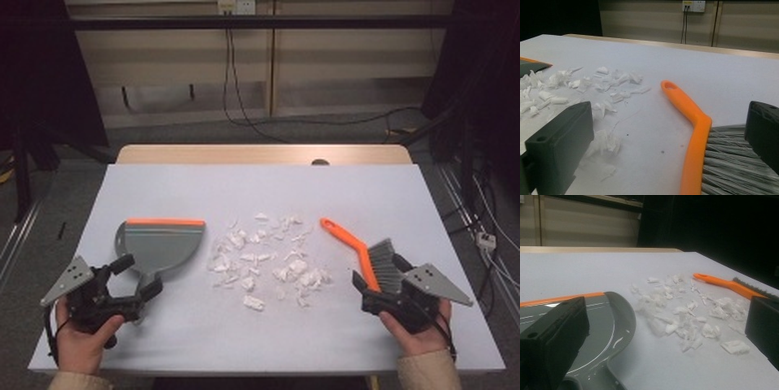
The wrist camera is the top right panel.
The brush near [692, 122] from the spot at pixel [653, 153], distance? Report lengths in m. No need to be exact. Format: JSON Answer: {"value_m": 0.06}
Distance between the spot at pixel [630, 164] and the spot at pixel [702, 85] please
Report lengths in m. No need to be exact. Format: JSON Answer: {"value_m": 0.18}
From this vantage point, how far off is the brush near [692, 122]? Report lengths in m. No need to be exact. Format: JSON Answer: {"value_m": 0.21}
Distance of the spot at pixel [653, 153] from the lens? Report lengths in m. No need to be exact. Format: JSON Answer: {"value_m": 0.18}
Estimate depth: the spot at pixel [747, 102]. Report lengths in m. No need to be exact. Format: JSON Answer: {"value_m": 0.24}
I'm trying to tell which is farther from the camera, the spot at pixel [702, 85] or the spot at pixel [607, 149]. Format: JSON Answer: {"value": "spot at pixel [702, 85]"}
